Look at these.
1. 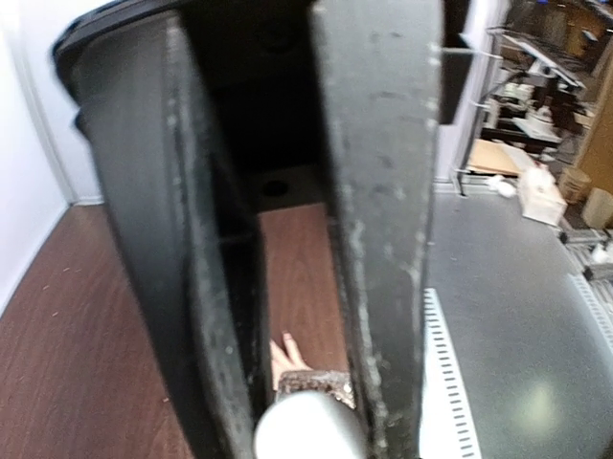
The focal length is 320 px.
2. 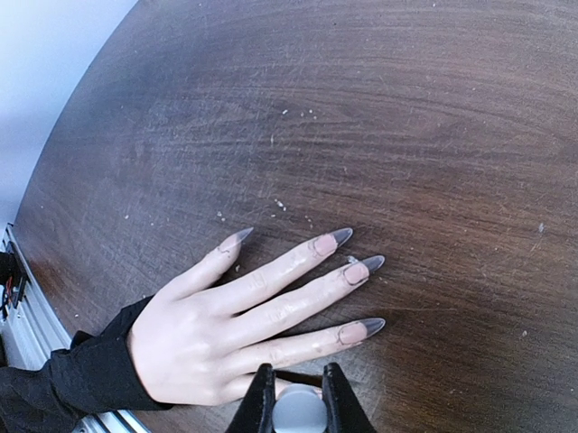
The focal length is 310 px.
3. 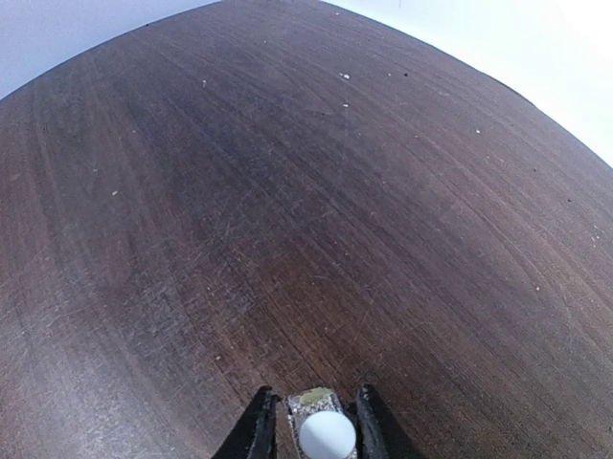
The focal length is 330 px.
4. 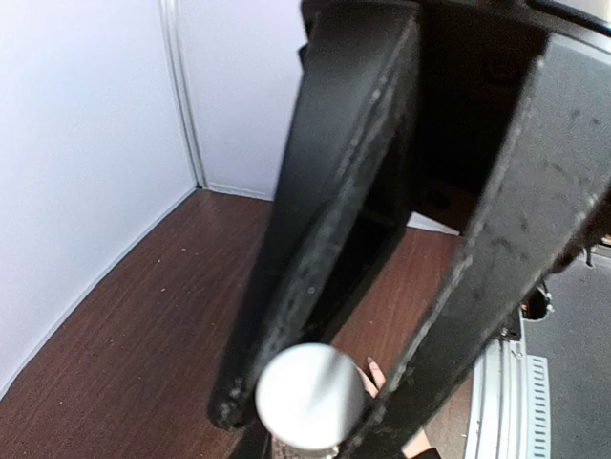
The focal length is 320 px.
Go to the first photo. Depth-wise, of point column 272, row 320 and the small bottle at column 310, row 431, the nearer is the small bottle at column 310, row 431.
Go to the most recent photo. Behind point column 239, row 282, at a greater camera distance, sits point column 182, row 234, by twelve centimetres.
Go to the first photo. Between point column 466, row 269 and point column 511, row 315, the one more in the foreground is point column 511, row 315.
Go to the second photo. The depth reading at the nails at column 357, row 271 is fourteen centimetres.
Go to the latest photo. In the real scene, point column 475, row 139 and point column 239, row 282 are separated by fifty-three centimetres, point to point.
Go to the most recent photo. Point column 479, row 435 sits thirty-two centimetres from the camera.
